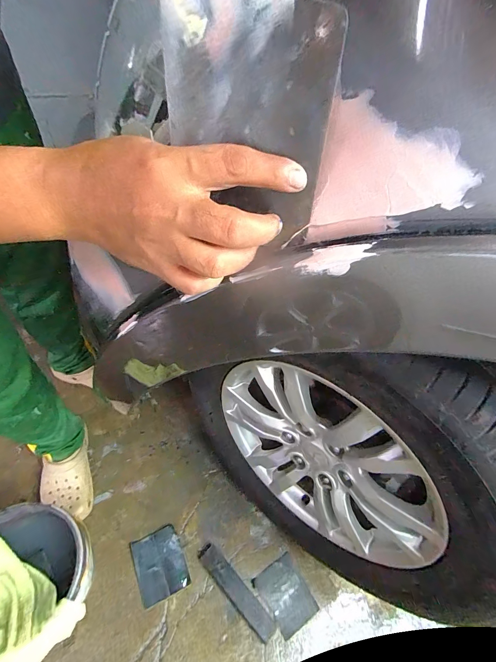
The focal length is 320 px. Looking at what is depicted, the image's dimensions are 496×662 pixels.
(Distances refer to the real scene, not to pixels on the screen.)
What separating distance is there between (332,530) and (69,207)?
0.812 meters

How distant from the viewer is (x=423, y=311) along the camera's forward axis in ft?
2.330

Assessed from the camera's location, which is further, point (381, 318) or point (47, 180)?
point (381, 318)

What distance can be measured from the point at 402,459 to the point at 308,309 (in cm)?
42.0

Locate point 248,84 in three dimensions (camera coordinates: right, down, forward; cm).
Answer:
(0.0, -14.1, 18.4)

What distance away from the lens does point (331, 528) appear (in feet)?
2.404

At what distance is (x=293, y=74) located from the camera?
0.590 ft

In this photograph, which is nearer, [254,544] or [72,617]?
[72,617]

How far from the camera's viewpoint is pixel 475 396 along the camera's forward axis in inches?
14.27

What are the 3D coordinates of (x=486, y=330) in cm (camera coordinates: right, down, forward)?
(47.2, -0.1, 63.5)

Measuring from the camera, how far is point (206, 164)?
0.186 m

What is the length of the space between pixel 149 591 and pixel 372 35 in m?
1.038

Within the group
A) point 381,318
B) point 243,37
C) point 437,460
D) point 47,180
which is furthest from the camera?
point 381,318

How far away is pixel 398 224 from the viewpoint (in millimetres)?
211

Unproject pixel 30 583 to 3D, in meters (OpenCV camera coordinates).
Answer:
(-0.402, 0.466, 0.592)

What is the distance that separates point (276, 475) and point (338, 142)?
0.808m

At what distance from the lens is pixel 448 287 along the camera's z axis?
67.9 cm

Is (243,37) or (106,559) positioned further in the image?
(106,559)

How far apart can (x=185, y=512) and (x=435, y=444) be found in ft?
2.378

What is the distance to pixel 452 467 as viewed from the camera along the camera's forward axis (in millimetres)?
403

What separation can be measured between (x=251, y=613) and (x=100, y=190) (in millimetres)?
968

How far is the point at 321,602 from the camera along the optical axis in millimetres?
819

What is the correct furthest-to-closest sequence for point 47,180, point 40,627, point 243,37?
point 40,627 → point 47,180 → point 243,37
